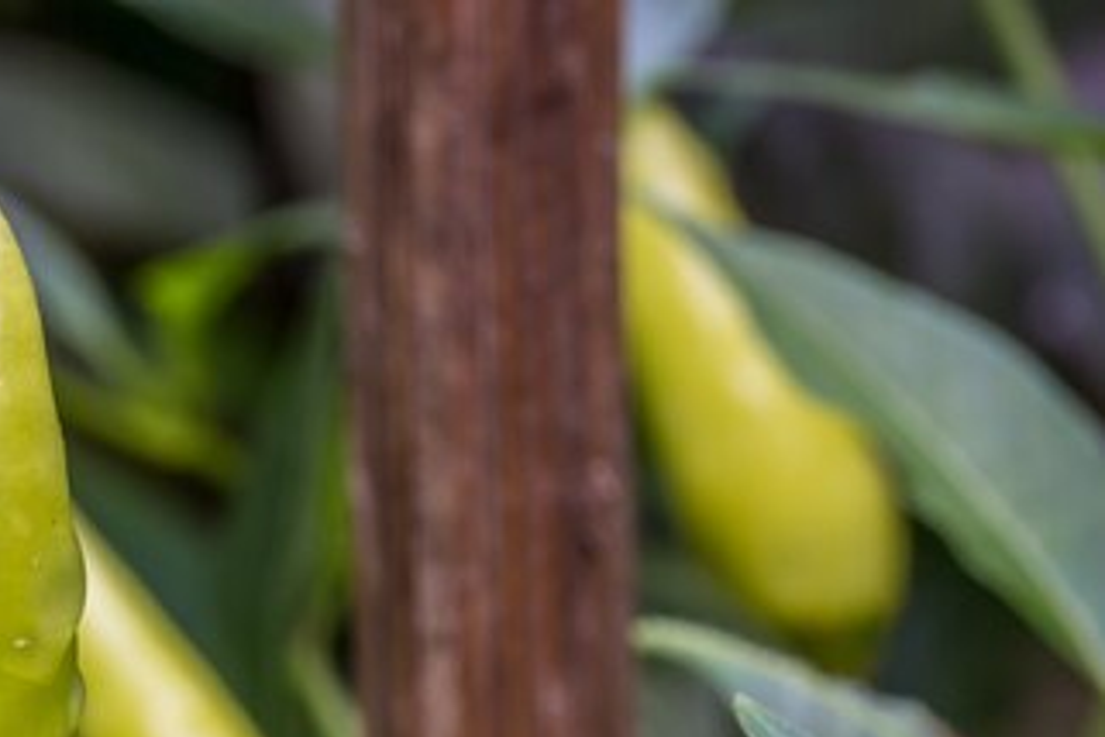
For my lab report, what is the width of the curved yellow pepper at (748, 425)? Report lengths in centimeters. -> 1.5 centimetres.
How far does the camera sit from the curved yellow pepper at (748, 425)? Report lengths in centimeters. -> 41.7 centimetres.
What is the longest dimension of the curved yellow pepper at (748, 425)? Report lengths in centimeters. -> 5.2 centimetres.
